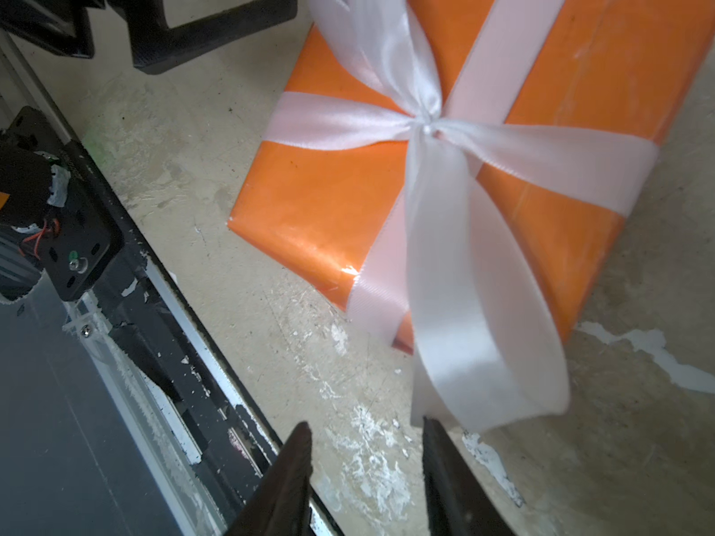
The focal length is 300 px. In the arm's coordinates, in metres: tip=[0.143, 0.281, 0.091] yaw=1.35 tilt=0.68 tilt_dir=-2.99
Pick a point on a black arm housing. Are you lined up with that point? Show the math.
Black arm housing: pixel (8, 170)
Spot straight below the gripper: (407, 385)
Error right in the picture ≈ -0.303 m
Error up in the picture ≈ 0.140 m
Picture right, in the arm's axes = (cos(yaw), sin(yaw)) = (cos(1.35), sin(1.35)) = (0.219, 0.976)
Picture up, in the arm's axes = (-sin(yaw), cos(yaw)) = (-0.976, 0.219)
Move = error right * picture right + error up * picture up = -0.303 * (0.219, 0.976) + 0.140 * (-0.976, 0.219) = (-0.203, -0.265) m
Target = tip + move = (0.143, 0.281) + (-0.203, -0.265) = (-0.060, 0.016) m
Distance to move = sqrt((-0.203)^2 + (-0.265)^2) = 0.334 m
Lined up (within 0.02 m)? 0.334 >= 0.02, so no
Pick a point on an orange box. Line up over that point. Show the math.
Orange box: pixel (337, 204)
Spot straight below the gripper: (407, 385)
Error right in the picture ≈ -0.013 m
Error up in the picture ≈ 0.074 m
Picture right, in the arm's axes = (cos(yaw), sin(yaw)) = (cos(1.35), sin(1.35)) = (0.219, 0.976)
Picture up, in the arm's axes = (-sin(yaw), cos(yaw)) = (-0.976, 0.219)
Move = error right * picture right + error up * picture up = -0.013 * (0.219, 0.976) + 0.074 * (-0.976, 0.219) = (-0.075, 0.004) m
Target = tip + move = (0.143, 0.281) + (-0.075, 0.004) = (0.068, 0.285) m
Distance to move = sqrt((-0.075)^2 + 0.004^2) = 0.075 m
Lined up already (within 0.02 m)? 0.075 >= 0.02, so no
